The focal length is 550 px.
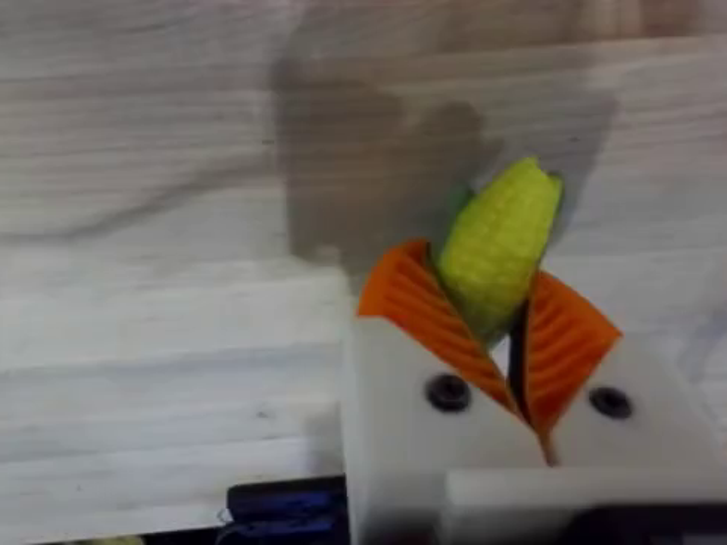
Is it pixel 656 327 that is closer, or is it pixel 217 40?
pixel 217 40

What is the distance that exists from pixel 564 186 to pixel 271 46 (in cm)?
11.0

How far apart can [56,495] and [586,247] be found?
0.294 metres

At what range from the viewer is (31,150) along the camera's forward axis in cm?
16.1

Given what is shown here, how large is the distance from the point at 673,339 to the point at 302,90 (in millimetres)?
206

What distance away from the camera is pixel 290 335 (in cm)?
23.0

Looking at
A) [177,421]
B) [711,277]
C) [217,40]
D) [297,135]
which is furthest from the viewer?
[177,421]

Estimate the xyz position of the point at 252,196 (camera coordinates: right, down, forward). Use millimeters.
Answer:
(-37, -25, 182)

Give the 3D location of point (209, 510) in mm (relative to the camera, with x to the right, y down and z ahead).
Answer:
(-91, 141, 319)

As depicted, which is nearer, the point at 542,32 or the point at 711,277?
the point at 542,32

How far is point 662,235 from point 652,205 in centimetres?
1.7

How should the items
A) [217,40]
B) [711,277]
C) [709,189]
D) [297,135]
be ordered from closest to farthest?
[217,40]
[297,135]
[709,189]
[711,277]

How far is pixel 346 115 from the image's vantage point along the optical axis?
0.550ft

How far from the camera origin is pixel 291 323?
0.225m

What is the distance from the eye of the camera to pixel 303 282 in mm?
211

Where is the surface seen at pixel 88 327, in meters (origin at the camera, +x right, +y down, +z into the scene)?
(-0.109, 0.022, 0.213)

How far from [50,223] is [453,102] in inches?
5.39

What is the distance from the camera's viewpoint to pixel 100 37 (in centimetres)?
14.3

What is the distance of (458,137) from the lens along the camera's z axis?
7.00 inches

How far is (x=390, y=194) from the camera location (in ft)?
0.621

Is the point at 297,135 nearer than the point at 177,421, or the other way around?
the point at 297,135

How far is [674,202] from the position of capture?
0.207 m
